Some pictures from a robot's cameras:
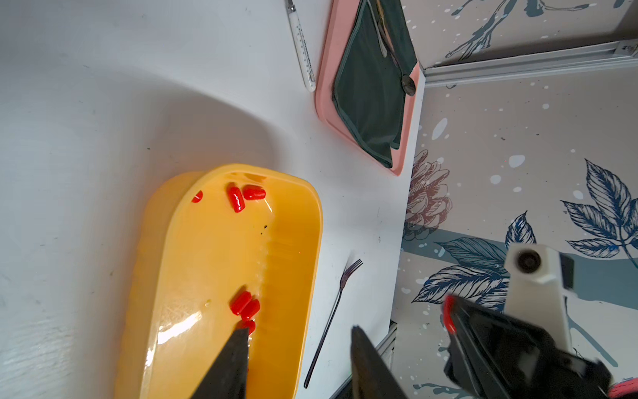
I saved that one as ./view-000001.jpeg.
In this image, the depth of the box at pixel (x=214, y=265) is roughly 239 mm.
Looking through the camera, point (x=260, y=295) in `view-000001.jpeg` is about 293 mm away.
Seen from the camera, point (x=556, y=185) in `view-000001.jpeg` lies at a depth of 652 mm.
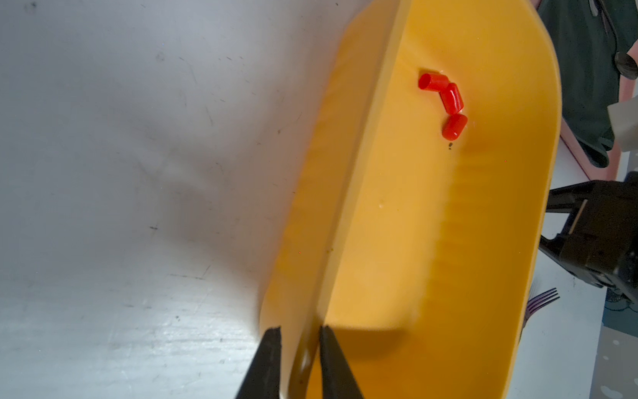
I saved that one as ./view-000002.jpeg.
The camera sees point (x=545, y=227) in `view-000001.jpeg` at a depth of 661 mm.
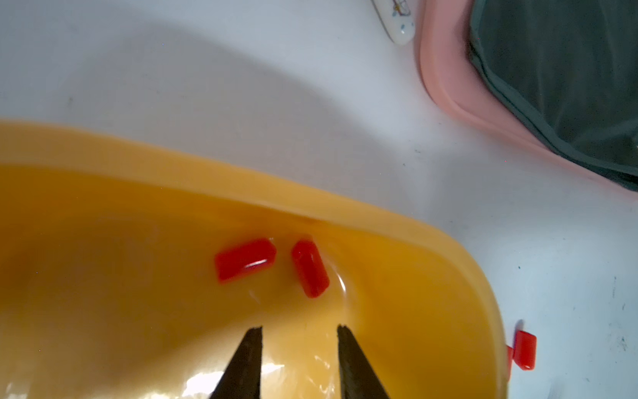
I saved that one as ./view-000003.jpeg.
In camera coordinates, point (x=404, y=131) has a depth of 146 mm.
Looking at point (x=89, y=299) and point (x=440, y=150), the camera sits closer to point (x=89, y=299).
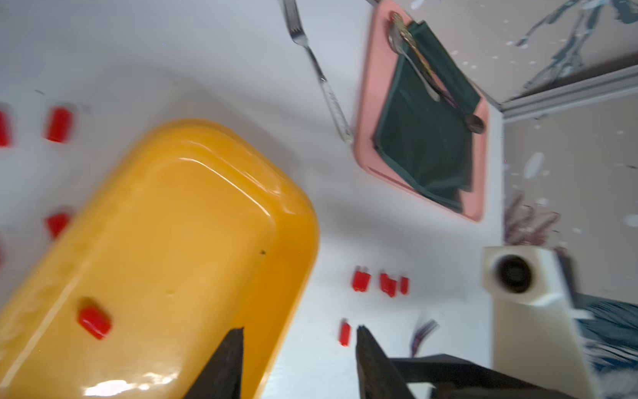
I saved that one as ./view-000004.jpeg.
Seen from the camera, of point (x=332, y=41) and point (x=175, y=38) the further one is point (x=332, y=41).
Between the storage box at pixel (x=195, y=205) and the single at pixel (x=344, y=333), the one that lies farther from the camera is the single.
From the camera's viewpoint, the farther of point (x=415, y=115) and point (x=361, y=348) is point (x=415, y=115).
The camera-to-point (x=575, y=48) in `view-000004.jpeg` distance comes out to 570 mm.
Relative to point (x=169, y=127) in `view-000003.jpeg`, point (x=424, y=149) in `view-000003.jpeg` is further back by 61 mm.
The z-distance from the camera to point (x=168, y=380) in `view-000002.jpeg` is 122 mm.
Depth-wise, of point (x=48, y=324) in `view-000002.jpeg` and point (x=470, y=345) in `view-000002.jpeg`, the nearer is point (x=48, y=324) in `view-000002.jpeg`.
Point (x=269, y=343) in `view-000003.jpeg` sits 115 mm from the camera.
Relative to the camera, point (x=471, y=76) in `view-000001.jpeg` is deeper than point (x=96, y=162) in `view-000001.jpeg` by 601 mm.
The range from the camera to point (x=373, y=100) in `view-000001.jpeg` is 470 mm.
